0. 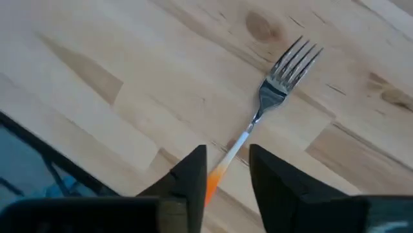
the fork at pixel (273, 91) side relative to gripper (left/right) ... right
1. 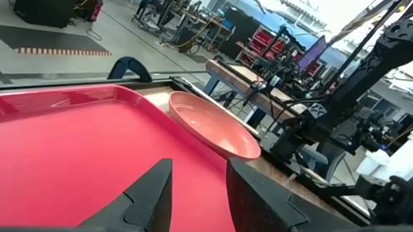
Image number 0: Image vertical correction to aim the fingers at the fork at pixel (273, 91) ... up
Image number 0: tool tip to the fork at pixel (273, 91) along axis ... 3.7 inches
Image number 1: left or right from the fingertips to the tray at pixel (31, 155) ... left
